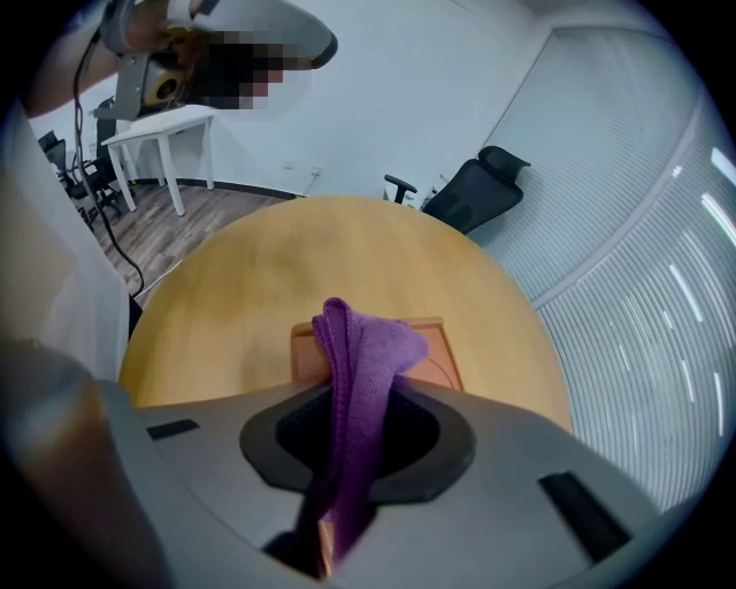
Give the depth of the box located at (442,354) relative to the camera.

Its depth is about 0.156 meters.

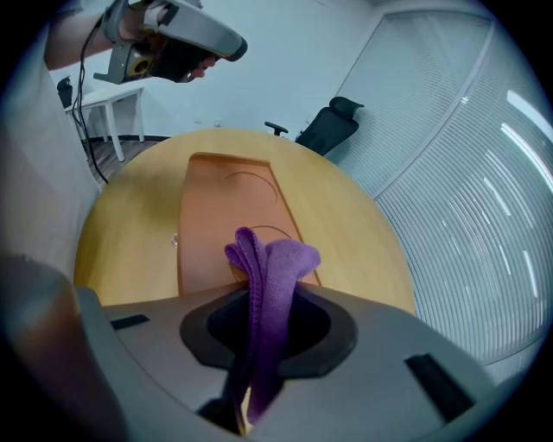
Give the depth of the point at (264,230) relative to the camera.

Its depth is about 0.162 meters.

